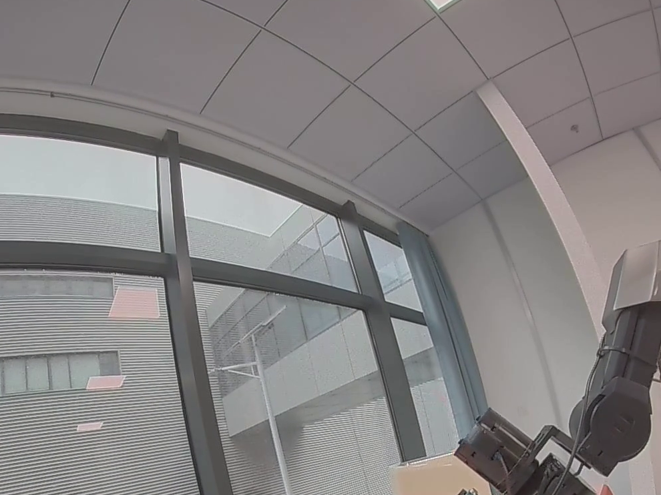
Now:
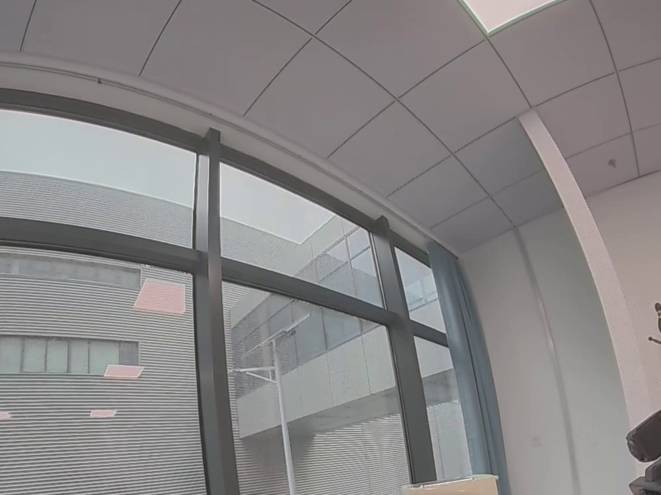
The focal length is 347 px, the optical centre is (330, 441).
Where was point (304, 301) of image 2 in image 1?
[279, 293]
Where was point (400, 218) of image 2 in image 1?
[367, 201]
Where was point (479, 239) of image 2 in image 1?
[448, 216]
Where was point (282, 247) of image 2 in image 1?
[250, 242]
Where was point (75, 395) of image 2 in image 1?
[60, 412]
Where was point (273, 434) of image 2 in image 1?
[261, 429]
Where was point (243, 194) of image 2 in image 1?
[207, 192]
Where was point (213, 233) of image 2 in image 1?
[179, 235]
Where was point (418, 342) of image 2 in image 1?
[396, 323]
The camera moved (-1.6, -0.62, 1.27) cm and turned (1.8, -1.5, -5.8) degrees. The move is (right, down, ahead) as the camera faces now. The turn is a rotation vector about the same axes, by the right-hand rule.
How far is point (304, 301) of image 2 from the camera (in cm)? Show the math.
In image 1: (279, 293)
Lens distortion: too large to triangulate
Estimated depth: about 189.7 cm
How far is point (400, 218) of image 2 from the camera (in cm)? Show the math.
In image 1: (367, 201)
Lens distortion: too large to triangulate
Estimated depth: about 250.4 cm
